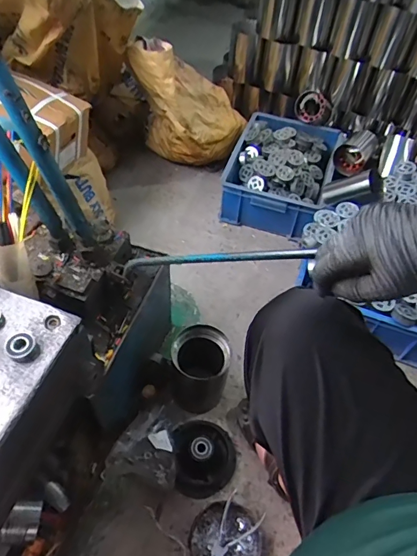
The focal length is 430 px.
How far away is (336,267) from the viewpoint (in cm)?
40.3

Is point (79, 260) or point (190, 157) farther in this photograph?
point (190, 157)

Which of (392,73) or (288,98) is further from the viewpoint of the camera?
(288,98)

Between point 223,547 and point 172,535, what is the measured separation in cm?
9.8

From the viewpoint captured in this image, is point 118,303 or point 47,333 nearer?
point 47,333

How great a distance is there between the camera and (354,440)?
45.1 centimetres

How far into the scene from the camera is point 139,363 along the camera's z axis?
850 mm

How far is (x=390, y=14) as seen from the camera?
51.27 inches

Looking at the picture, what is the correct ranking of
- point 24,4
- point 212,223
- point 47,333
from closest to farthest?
point 47,333 → point 24,4 → point 212,223

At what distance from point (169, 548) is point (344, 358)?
1.837 ft

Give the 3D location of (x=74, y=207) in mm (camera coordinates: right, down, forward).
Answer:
(-202, -107, 641)

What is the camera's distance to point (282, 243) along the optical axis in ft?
4.198

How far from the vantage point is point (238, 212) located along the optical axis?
4.156 feet

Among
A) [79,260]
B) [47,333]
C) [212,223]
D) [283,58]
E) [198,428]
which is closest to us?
[47,333]

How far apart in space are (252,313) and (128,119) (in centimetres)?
79.0

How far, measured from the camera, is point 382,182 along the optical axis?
1.127m

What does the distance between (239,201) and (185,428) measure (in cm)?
65.0

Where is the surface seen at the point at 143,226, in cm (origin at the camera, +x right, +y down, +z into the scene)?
(-18.7, -14.9, 123.3)

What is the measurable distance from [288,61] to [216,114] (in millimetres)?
348

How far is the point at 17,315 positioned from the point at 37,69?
2.796ft

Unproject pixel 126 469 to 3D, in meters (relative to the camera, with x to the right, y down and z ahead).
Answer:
(-0.158, 0.371, 0.826)

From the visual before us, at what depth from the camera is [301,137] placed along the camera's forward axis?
1.365 meters

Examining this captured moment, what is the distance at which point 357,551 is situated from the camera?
1.169 ft
